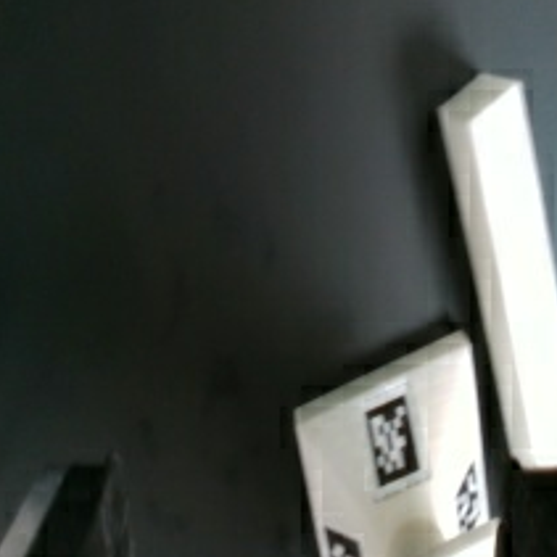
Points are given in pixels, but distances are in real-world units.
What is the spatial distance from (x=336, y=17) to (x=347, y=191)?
4.3 cm

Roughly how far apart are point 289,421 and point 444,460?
0.075 metres

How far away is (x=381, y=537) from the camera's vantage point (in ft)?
0.639

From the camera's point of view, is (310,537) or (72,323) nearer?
(72,323)

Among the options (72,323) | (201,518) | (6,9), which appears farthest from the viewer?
(201,518)

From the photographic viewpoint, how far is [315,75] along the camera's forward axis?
184 mm

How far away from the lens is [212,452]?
0.709 ft

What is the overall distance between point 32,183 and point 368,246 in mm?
155

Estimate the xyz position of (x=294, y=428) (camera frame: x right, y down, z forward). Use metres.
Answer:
(0.008, 0.044, 0.215)

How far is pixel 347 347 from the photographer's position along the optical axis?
20.7cm

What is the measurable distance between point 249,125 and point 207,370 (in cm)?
7.1

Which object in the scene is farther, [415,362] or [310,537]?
[310,537]

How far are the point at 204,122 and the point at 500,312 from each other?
137 millimetres

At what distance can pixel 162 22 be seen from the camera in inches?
7.05

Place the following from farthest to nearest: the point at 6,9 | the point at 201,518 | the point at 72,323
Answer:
the point at 201,518 → the point at 72,323 → the point at 6,9

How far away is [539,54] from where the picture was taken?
18.4cm

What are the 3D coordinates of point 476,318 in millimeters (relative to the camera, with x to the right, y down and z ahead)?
(98, 11, 206)

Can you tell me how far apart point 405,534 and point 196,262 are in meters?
0.120

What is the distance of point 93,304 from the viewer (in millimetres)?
201

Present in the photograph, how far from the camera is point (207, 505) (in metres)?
0.221

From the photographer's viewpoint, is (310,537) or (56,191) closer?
(56,191)

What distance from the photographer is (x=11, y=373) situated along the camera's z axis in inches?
8.10

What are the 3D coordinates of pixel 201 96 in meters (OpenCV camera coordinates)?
(-0.034, -0.045, 0.185)
